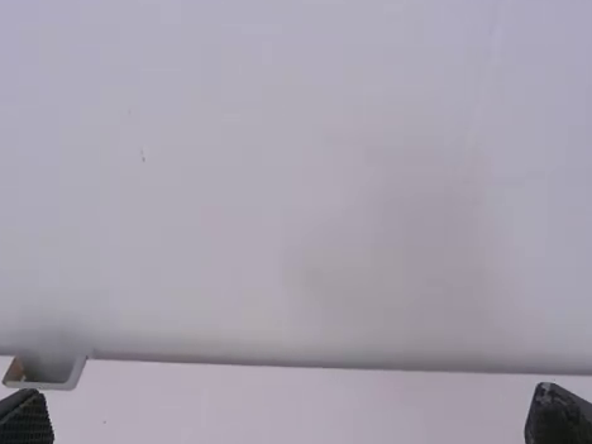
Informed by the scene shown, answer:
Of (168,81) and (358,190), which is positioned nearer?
(168,81)

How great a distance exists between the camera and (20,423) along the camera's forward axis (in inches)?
3.29

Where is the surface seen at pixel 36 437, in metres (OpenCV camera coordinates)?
(-0.048, 0.040, 0.088)

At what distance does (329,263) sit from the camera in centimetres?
37.4

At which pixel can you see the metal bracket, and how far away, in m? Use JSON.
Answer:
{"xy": [44, 375], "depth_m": 0.458}

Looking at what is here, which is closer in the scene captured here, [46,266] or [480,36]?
[480,36]

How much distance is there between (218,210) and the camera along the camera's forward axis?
0.35m

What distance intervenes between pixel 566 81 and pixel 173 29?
22.1cm

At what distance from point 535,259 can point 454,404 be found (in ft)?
0.45

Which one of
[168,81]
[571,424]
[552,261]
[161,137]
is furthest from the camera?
[552,261]

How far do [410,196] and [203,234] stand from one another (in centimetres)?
14.9

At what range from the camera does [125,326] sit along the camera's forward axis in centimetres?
43.2

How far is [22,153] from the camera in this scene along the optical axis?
0.33 m

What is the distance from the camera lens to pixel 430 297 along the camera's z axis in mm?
392

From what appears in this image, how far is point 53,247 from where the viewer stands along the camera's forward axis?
1.241ft

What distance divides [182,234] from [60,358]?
20.8 centimetres

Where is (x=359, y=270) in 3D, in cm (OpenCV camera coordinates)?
(4.8, 3.6, 37.7)

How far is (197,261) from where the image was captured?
14.91 inches
